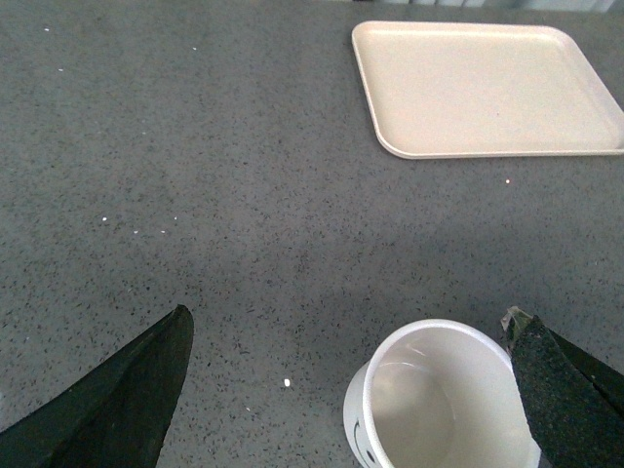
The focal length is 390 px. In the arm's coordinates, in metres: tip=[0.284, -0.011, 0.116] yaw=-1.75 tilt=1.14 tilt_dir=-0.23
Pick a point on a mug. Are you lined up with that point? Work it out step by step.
Mug: pixel (434, 400)
Where the gripper would land if lowered straight down: (285, 434)
Error right in the picture ≈ 0.103 m
Error up in the picture ≈ 0.025 m
Picture right, in the arm's axes = (cos(yaw), sin(yaw)) = (cos(-1.75), sin(-1.75)) = (-0.178, -0.984)
Picture up, in the arm's axes = (-sin(yaw), cos(yaw)) = (0.984, -0.178)
Move = error right · picture right + error up · picture up = 0.103 · (-0.178, -0.984) + 0.025 · (0.984, -0.178) = (0.006, -0.106) m
Goal = tip + move = (0.284, -0.011) + (0.006, -0.106) = (0.290, -0.117) m
Distance to move = √(0.006² + (-0.106)²) = 0.106 m
Lined up (within 0.02 m)? 0.106 ≥ 0.02, so no
